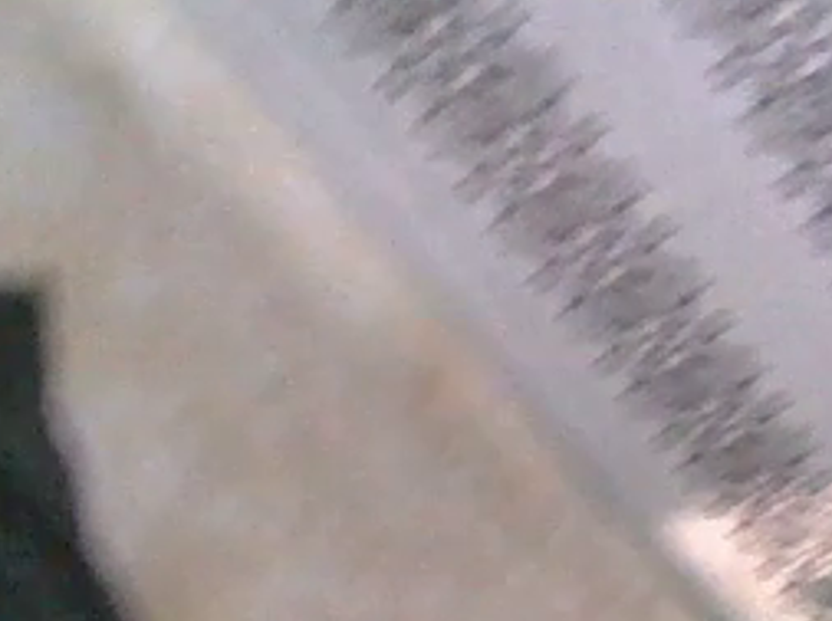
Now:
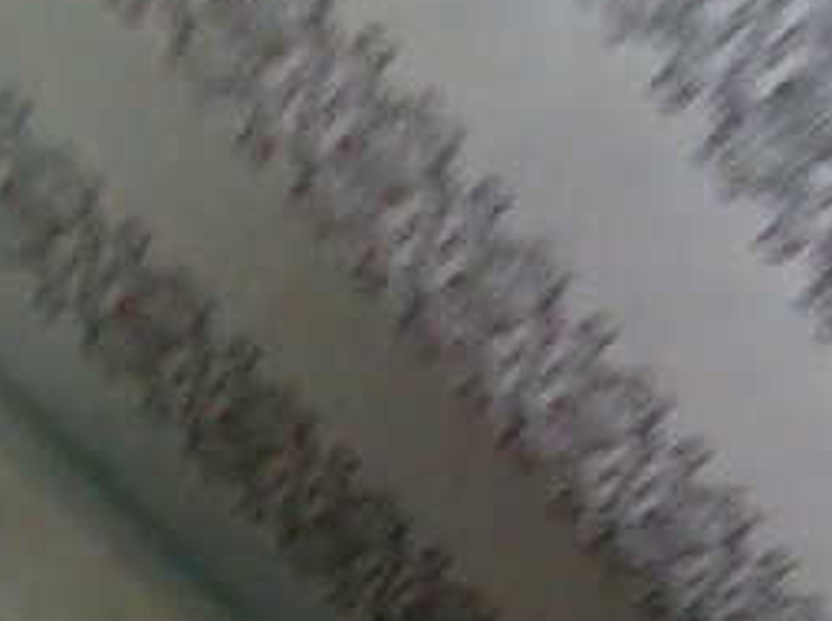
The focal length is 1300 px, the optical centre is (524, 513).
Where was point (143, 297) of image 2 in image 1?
out of view
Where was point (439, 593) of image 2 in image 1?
out of view
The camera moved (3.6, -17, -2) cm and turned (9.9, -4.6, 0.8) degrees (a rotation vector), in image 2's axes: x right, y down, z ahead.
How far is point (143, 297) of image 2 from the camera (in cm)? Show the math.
In image 1: out of view, so can't triangulate
Estimated depth ~ 50.1 cm
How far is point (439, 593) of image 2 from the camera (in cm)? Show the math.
In image 1: out of view, so can't triangulate
Estimated depth ~ 56.6 cm
